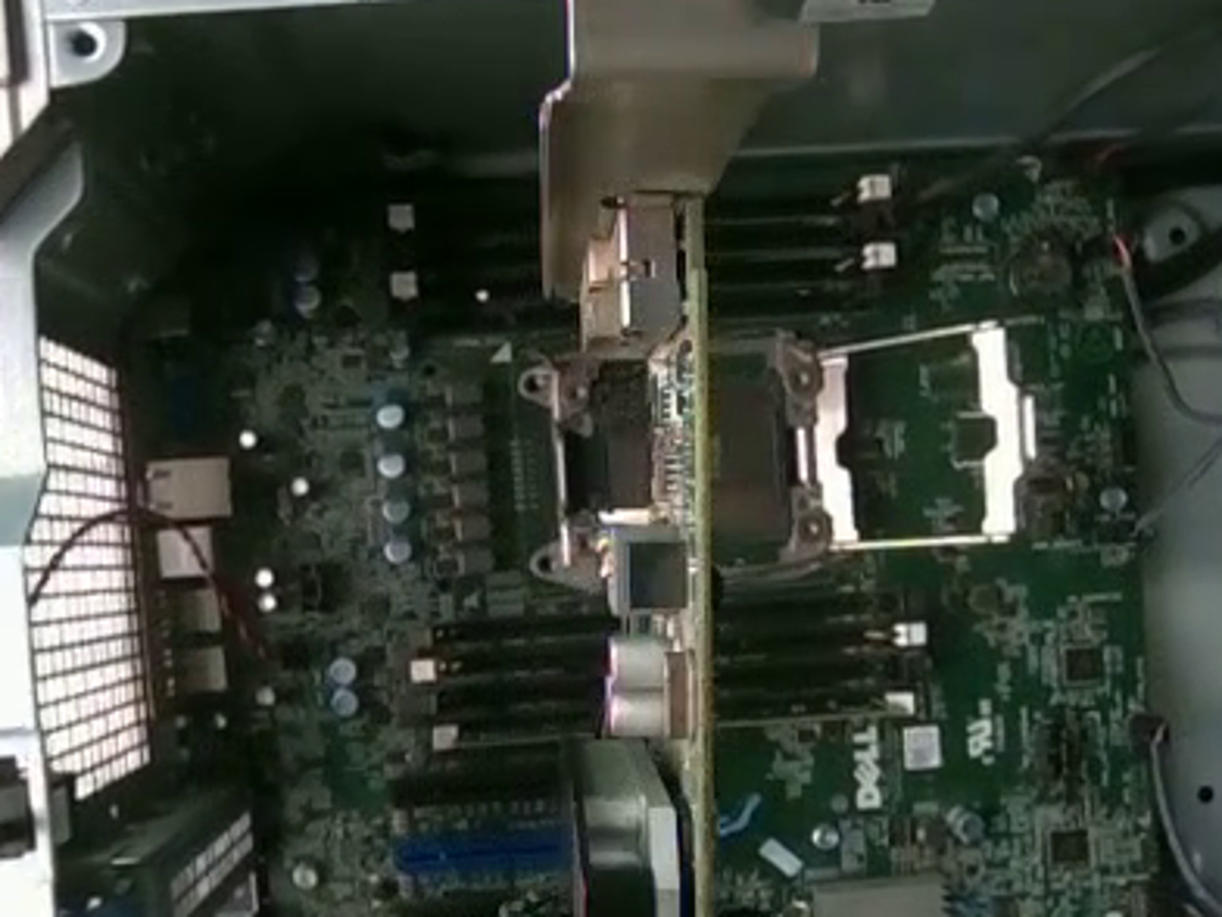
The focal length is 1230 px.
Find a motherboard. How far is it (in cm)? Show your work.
Pixel: (914, 428)
Edge pixels: (174, 638), (1137, 604)
Span in the image = sqrt((1137 - 174)^2 + (638 - 604)^2) = 964 px
Physical span ≈ 30.1 cm
Distance = focal length * physical span / span in the image = 1230 * 30.1 / 964 = 38.4 cm
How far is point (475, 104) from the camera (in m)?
0.331
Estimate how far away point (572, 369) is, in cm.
38.0
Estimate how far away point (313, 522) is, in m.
0.382
